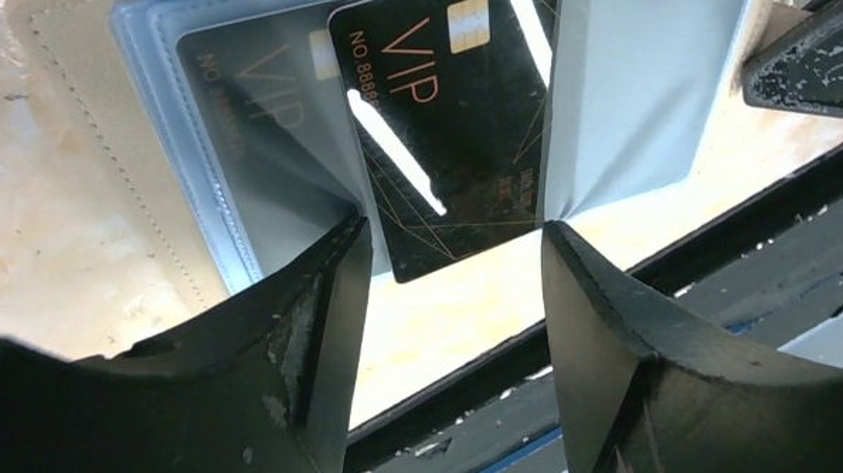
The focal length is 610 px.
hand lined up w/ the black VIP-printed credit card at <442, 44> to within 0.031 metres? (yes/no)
no
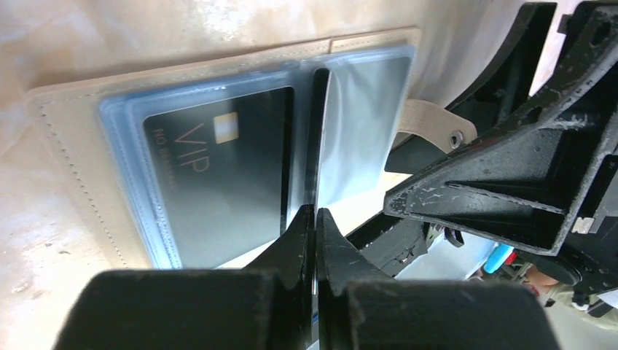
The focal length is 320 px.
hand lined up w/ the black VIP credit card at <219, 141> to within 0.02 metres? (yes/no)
no
